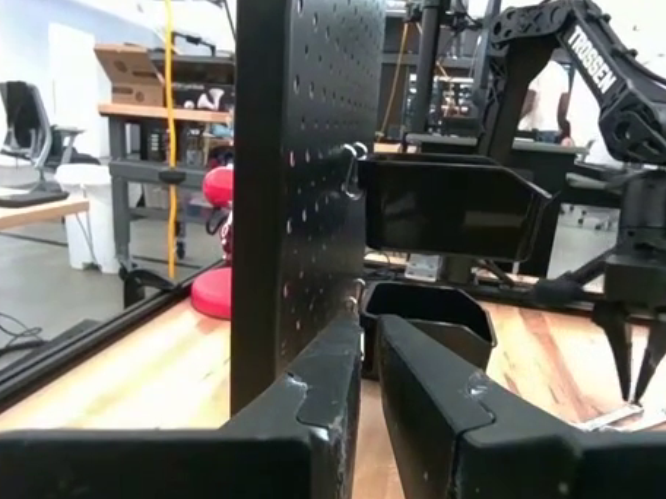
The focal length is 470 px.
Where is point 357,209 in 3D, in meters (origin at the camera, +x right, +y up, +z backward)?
(0.018, 0.030, -0.361)

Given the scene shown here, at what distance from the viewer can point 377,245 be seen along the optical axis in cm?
29.4

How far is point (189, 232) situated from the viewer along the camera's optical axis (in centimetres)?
369.8

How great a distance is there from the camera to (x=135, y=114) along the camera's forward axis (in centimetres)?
264.9

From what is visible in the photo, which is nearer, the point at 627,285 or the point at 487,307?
the point at 627,285

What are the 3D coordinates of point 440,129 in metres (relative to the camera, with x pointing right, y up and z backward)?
(0.309, 0.347, -1.366)

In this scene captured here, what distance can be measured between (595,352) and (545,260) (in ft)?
2.33

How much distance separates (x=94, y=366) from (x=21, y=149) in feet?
17.80

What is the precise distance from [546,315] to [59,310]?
2.66 metres

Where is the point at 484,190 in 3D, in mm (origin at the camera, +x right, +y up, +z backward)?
(85, 33, -266)

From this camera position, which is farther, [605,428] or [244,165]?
[605,428]

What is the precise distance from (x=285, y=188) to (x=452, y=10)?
4.773 feet

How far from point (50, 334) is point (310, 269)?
251.5 centimetres

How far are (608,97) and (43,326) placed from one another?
264.9 centimetres

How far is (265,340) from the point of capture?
0.18m

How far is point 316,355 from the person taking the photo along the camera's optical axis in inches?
3.15

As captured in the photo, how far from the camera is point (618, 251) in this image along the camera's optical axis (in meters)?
0.44

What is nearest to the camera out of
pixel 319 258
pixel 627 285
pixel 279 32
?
pixel 279 32

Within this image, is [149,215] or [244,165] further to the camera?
[149,215]

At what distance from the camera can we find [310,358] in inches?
3.12

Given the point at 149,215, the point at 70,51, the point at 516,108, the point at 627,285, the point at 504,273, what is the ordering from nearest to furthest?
the point at 627,285 → the point at 516,108 → the point at 504,273 → the point at 149,215 → the point at 70,51

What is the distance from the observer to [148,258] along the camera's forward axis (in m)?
3.33

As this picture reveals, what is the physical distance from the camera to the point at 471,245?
27.9 centimetres
